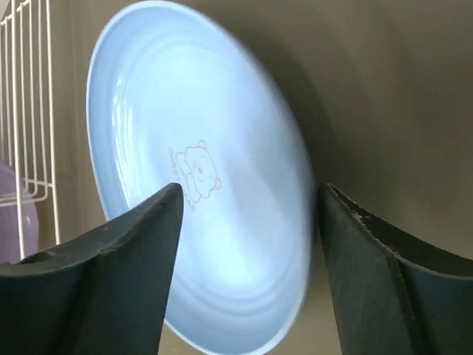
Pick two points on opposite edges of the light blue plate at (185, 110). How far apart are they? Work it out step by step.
Real size ~ 18.5 cm
Edge pixels: (115, 16), (290, 326)
Size in pixels = sqrt((290 - 115)**2 + (326 - 16)**2) = 356 px
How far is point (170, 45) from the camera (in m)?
0.198
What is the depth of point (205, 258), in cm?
21.5
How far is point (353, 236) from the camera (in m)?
0.098
